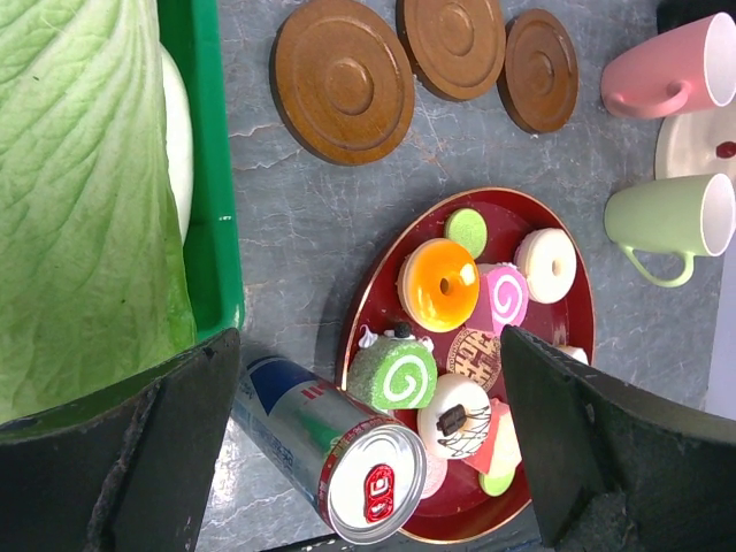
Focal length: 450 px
Of the green macaron at (x=466, y=229) and the drink can at (x=357, y=462), the one sitting further away is the green macaron.
To grasp the drink can at (x=357, y=462), the gripper must open about 4.9 centimeters.
